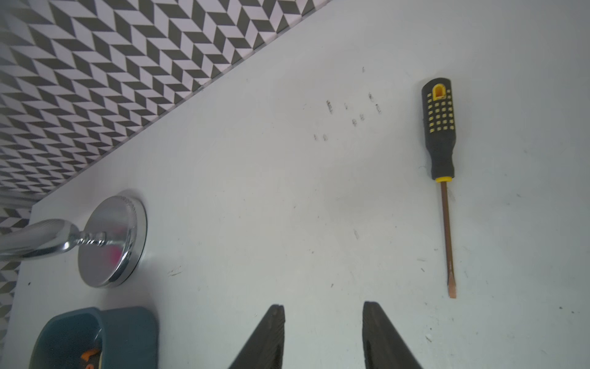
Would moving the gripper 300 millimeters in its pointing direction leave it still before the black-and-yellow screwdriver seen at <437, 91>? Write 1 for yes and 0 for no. 0
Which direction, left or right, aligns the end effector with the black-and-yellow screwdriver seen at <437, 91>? right
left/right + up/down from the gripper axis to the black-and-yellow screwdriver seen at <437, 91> 117 millimeters right, then 81 millimeters up
